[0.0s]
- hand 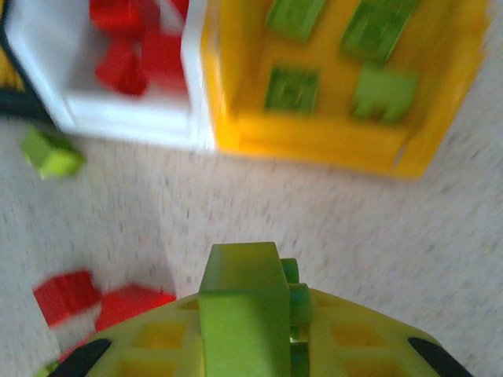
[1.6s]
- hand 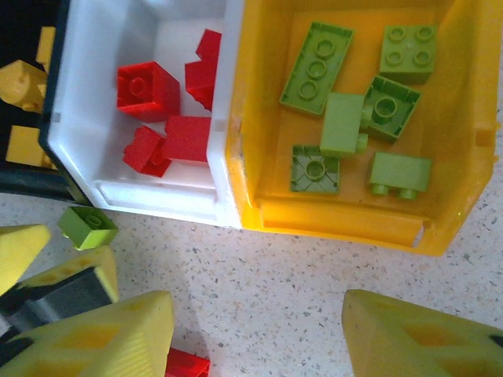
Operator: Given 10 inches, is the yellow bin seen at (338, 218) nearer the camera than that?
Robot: Yes.
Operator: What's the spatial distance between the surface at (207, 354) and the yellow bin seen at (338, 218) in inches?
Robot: 5.9
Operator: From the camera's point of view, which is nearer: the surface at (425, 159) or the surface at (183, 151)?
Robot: surface at (425, 159)
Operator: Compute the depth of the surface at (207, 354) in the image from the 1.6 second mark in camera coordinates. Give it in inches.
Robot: 9.3
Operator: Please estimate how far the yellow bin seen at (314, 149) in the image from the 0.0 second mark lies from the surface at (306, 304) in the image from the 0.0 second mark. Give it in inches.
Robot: 4.5
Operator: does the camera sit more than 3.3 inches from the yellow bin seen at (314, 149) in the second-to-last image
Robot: Yes.
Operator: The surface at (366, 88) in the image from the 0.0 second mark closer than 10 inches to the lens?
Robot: Yes.
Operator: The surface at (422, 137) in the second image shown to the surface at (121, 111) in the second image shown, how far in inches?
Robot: 8.6
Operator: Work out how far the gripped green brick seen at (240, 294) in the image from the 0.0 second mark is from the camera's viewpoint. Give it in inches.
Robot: 2.7
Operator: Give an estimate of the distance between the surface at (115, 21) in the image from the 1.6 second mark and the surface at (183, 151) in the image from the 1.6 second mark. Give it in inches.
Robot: 4.3
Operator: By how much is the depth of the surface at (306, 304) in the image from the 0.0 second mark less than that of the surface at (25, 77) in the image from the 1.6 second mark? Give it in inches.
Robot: 6.9
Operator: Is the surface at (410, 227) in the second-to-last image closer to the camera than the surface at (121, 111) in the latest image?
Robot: Yes.
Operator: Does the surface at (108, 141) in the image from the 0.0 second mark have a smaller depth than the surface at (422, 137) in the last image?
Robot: No.
